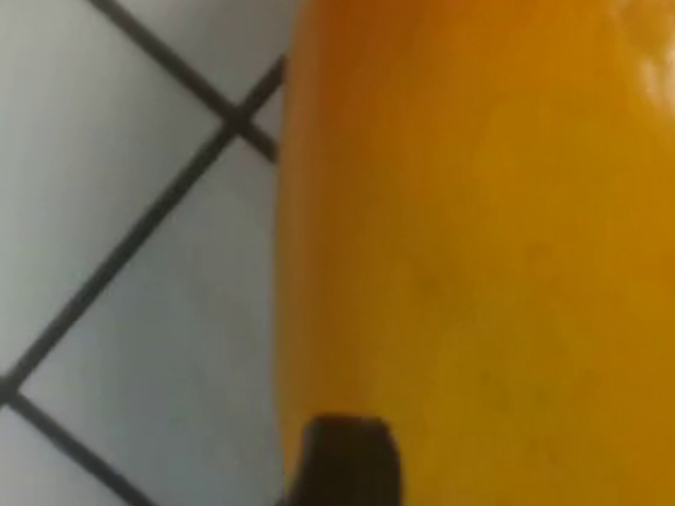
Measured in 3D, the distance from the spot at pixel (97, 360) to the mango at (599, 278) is 0.084 m.
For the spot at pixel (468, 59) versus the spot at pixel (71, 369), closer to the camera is the spot at pixel (468, 59).
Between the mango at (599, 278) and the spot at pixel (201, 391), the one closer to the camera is the mango at (599, 278).
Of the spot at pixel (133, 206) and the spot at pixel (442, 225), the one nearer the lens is the spot at pixel (442, 225).
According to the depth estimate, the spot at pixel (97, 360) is 0.198 m from the camera.
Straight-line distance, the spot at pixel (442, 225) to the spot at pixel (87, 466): 0.082 m.
